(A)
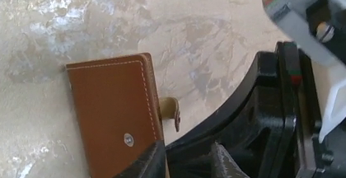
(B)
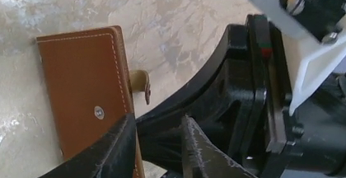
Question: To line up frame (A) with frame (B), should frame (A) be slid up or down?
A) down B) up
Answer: B

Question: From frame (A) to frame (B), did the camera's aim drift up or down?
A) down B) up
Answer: A

